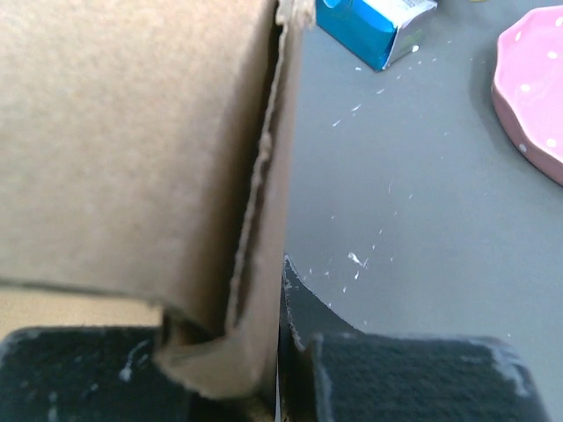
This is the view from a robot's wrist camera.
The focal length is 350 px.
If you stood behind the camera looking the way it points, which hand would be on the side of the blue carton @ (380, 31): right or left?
right

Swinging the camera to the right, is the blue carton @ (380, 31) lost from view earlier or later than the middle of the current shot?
later

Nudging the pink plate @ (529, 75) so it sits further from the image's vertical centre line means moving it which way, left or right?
right

